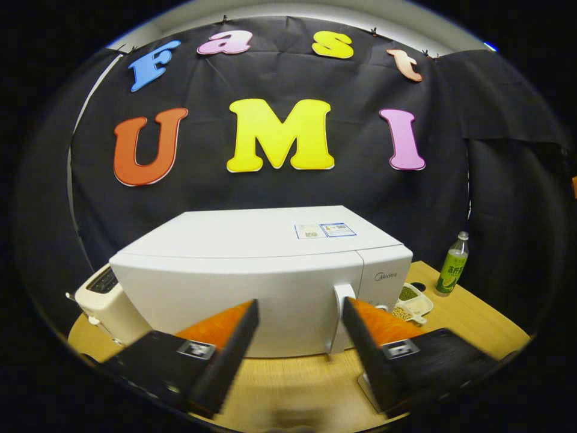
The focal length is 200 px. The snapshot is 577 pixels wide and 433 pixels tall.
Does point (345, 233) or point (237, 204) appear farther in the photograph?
point (237, 204)

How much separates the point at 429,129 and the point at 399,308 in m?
0.784

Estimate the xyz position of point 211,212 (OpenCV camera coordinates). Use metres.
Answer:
(-0.174, -0.010, 0.407)

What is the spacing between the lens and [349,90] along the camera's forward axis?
1.798ft

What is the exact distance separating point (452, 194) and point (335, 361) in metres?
0.808

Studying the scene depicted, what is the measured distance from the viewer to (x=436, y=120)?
0.554 m

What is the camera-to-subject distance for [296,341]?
0.224m

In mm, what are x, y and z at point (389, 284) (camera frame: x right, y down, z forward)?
(124, 96, 202)

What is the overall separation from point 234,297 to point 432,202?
2.582 ft

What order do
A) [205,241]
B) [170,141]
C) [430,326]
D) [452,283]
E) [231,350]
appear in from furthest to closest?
[170,141] → [452,283] → [430,326] → [205,241] → [231,350]

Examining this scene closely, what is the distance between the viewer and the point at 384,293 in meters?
0.207

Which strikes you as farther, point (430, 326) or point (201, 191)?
point (201, 191)

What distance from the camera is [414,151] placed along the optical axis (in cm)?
57.7

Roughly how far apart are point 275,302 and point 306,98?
0.670 meters

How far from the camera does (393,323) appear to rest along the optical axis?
0.286 feet

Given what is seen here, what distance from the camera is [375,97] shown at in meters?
0.555

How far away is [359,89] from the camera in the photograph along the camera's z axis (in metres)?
0.547

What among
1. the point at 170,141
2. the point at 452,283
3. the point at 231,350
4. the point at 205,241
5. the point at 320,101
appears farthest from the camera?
the point at 320,101

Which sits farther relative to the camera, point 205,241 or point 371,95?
point 371,95

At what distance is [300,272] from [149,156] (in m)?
0.631

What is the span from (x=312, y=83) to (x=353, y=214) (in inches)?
22.38

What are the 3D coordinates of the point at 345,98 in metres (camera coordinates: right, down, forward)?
(0.197, -0.492, 0.554)

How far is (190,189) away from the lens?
1.772 feet
